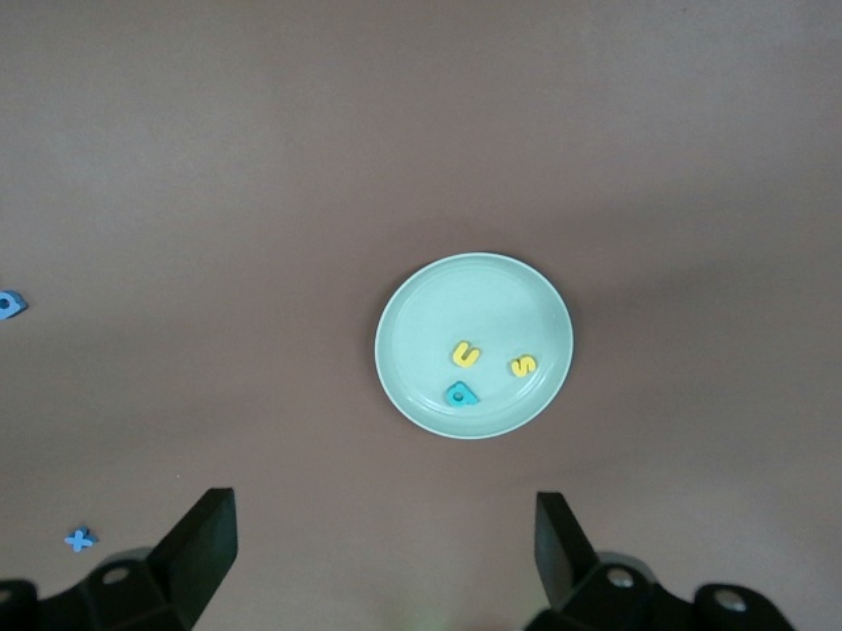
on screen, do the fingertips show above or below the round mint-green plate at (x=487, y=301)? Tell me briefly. In the photo, the fingertips are below the round mint-green plate at (x=487, y=301).
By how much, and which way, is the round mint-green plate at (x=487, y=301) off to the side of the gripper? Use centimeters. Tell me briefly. Looks like 7.8cm right.
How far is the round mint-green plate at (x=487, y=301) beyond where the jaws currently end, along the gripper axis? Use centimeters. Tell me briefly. About 35.6cm, forward only.
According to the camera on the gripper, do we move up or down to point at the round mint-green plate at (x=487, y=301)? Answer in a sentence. Nudge it up.
